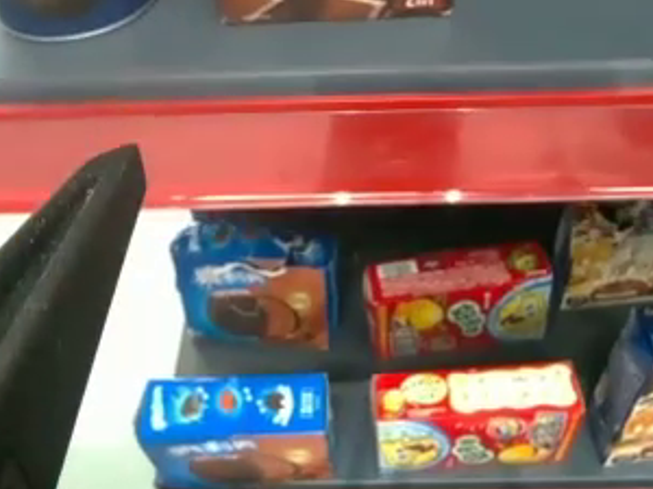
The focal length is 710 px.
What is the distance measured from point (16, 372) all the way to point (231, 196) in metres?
0.18

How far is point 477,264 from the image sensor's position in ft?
1.86

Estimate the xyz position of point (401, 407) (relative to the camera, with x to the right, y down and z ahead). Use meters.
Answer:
(0.054, 0.115, 0.509)

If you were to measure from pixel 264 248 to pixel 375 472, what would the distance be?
0.20 metres

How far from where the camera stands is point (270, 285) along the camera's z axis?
580 mm

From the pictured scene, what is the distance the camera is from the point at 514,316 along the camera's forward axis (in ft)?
1.92

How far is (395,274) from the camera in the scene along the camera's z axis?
0.57 m

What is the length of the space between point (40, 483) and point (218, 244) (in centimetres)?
49.1

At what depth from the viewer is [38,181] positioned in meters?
0.26

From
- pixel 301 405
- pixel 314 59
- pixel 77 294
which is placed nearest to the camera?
pixel 77 294

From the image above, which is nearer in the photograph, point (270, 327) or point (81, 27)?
point (81, 27)

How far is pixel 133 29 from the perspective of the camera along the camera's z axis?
263mm

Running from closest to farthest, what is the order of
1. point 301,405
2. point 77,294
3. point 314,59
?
point 77,294 < point 314,59 < point 301,405

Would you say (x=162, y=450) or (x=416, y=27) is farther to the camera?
(x=162, y=450)

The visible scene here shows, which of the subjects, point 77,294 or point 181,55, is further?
point 181,55

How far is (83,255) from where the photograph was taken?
102mm

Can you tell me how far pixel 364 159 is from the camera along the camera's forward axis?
0.24m

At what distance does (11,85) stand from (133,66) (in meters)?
0.04

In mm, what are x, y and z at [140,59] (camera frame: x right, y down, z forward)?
(-65, -65, 252)

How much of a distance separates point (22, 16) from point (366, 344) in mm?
427

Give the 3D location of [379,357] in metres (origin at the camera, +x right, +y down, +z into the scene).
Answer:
(0.046, 0.096, 0.613)

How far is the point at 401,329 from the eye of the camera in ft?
1.92

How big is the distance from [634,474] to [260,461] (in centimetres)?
28.2
